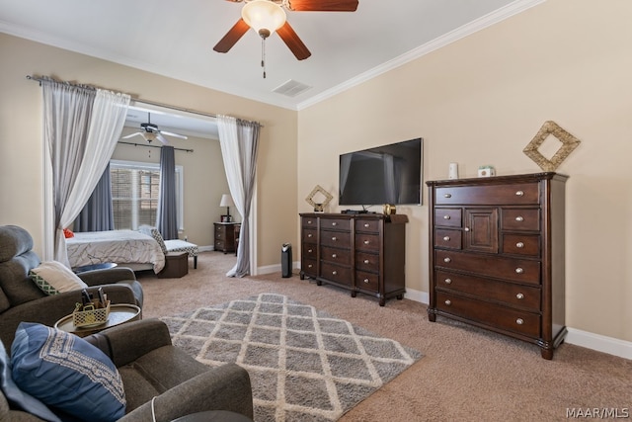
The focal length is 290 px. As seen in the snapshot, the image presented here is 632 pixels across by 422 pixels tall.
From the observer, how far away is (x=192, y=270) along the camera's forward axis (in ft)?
17.5

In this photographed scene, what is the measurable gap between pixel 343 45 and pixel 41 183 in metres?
3.75

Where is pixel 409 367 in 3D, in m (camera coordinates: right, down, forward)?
(0.67, 1.13, 2.13)

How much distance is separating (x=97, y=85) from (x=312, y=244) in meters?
3.44

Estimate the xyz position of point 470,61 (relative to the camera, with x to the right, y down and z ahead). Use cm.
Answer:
(164, -158, 313)

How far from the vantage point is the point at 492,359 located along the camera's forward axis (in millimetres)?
2246

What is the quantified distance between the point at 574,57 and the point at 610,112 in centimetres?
56

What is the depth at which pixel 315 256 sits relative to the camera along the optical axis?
439cm

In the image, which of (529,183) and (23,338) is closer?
(23,338)

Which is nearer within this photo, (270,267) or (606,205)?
(606,205)

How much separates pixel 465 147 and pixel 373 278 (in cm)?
179

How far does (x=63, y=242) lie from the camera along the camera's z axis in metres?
3.37

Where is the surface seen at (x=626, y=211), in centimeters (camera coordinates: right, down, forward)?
(239, 1, 227)

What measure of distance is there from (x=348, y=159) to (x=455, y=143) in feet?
5.19

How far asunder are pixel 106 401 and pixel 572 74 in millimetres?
3701

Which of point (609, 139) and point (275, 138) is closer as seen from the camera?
point (609, 139)

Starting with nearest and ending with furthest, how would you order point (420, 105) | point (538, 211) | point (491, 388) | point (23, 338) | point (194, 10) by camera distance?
point (23, 338) < point (491, 388) < point (538, 211) < point (194, 10) < point (420, 105)

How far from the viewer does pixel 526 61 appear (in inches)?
108

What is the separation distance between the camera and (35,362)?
85 cm

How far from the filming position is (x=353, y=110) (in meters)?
4.42

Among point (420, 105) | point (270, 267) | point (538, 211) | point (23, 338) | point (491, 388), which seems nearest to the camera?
point (23, 338)

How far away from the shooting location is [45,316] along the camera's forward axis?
187cm

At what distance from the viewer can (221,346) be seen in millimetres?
2420
